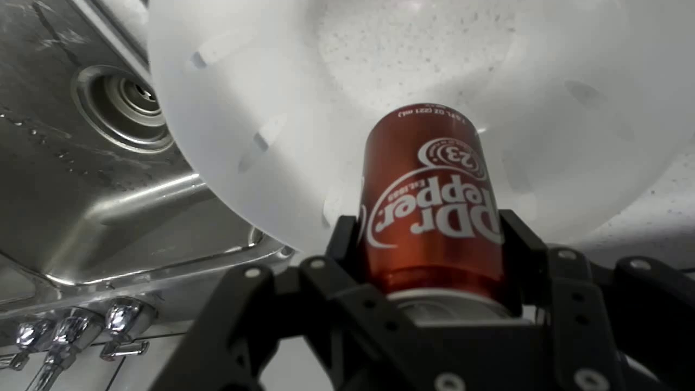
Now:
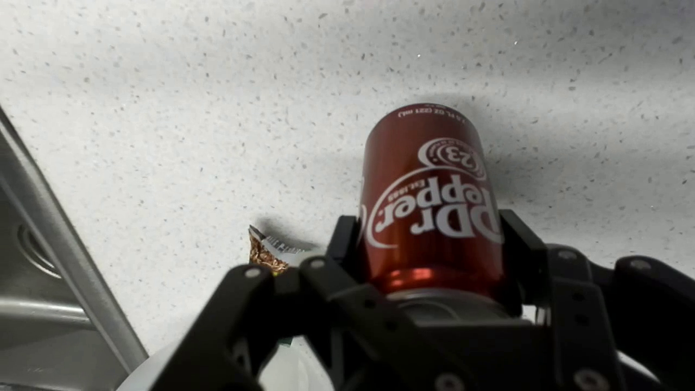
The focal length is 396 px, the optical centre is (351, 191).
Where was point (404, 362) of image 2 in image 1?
on the gripper
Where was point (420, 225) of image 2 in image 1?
moved
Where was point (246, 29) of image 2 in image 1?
out of view
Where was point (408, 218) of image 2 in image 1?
moved
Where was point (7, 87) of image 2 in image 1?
out of view
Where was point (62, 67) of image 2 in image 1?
out of view
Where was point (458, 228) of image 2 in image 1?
moved
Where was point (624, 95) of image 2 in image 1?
out of view
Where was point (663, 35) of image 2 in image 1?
out of view
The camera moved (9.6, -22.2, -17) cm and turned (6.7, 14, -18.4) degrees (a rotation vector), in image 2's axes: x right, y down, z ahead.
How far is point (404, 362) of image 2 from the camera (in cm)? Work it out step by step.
Same point in image 1: it moves with the camera, so can't triangulate
Estimated depth ≈ 7.5 cm
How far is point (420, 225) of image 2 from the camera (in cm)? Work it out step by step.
Same point in image 1: it moved, so can't triangulate
Estimated depth ≈ 13.4 cm
